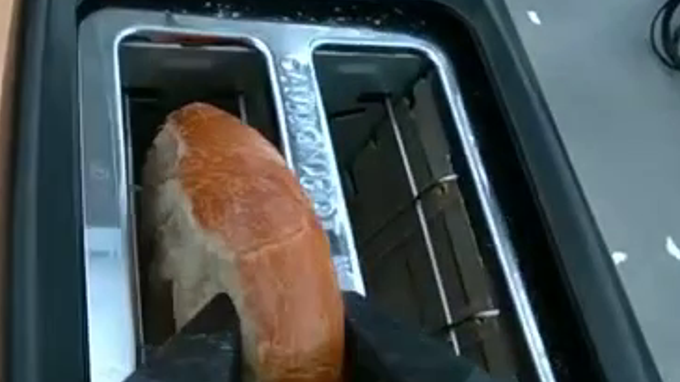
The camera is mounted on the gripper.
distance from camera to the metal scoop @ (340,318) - Not in this picture.
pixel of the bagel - (244,271)
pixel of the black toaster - (304,123)
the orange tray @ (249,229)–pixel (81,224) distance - Not in view.
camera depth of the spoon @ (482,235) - Not visible.
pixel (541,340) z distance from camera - 12.8 cm.
